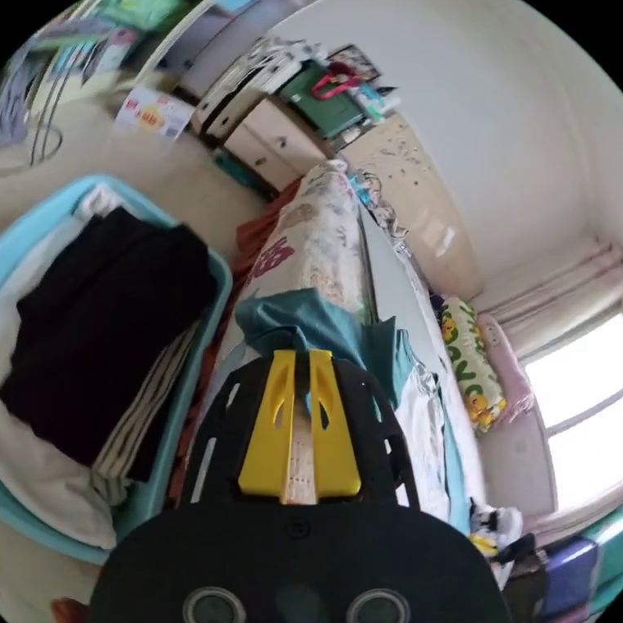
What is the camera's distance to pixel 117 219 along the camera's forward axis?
13.76 inches

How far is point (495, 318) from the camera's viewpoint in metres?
2.292

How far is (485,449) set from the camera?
1.565m

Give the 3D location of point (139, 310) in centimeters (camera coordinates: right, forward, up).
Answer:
(-26.7, 30.0, 1.1)

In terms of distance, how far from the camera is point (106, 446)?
0.193 m

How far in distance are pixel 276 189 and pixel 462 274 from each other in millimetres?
2416

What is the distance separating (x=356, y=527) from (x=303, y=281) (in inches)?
13.25

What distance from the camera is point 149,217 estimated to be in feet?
1.377

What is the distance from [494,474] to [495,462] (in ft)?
0.367

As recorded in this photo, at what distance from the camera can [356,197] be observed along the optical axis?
138.1cm

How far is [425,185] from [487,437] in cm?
252.2

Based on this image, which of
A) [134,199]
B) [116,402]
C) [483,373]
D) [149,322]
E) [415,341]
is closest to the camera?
[116,402]

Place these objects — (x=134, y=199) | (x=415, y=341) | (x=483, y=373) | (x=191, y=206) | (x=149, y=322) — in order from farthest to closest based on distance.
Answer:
(x=483, y=373)
(x=191, y=206)
(x=415, y=341)
(x=134, y=199)
(x=149, y=322)

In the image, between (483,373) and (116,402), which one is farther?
(483,373)

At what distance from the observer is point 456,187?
1.960 m

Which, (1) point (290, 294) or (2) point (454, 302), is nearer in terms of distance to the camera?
(1) point (290, 294)

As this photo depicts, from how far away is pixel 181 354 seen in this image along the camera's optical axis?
368 mm

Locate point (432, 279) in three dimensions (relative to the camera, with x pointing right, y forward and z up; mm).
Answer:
(1487, 2631, 430)

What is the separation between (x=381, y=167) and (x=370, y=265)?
1.783m

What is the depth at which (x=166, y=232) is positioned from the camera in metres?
0.406

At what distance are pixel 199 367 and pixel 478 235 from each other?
3.047 metres

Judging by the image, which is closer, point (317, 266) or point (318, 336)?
point (318, 336)

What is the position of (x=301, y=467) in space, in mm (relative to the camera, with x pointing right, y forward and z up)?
(-8, 173, -137)
